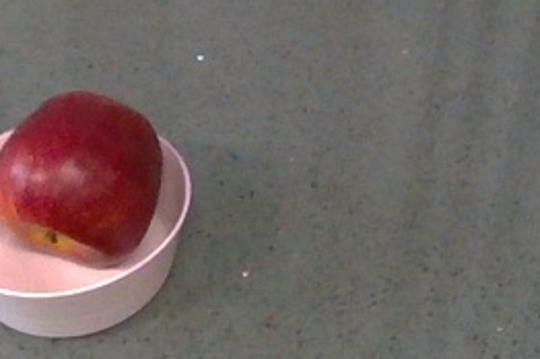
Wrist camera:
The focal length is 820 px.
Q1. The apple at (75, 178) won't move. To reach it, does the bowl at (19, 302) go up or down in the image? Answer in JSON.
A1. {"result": "up"}

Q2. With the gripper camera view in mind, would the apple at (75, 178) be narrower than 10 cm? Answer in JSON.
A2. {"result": true}

